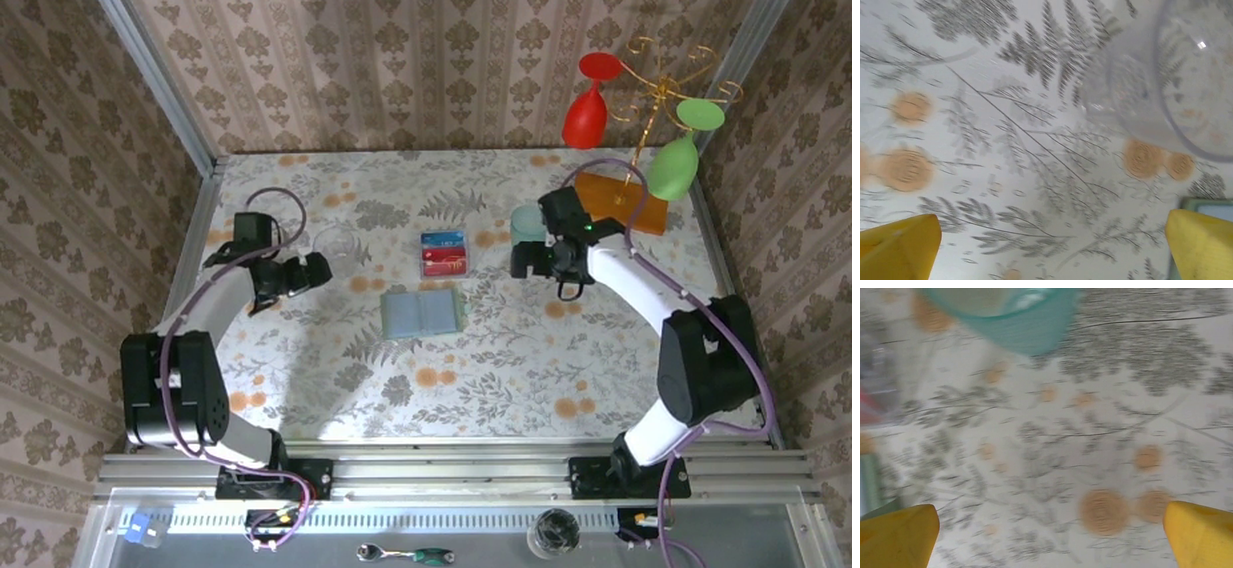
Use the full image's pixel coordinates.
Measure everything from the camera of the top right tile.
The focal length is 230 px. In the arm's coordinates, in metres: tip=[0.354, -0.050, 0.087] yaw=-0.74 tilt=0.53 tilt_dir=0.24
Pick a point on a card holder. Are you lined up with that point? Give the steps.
Card holder: at (1216, 210)
Going straight down, the gripper lands at: (1021, 186)
Offset right in the picture ~ 0.182 m
Offset up in the picture ~ -0.036 m
Picture right, in the arm's axes = (cos(yaw), sin(yaw)) = (cos(-0.74), sin(-0.74)) = (0.738, -0.674)
Picture up, in the arm's axes = (-sin(yaw), cos(yaw)) = (0.674, 0.738)
Move = offset right * picture right + offset up * picture up = 0.182 * (0.738, -0.674) + (-0.036) * (0.674, 0.738) = (0.110, -0.149) m
New position = tip + move = (0.354, -0.050) + (0.110, -0.149) = (0.464, -0.199) m
Distance to move = sqrt(0.110**2 + (-0.149)**2) = 0.185 m
Lined up (within 0.02 m)? 0.185 >= 0.02, so no
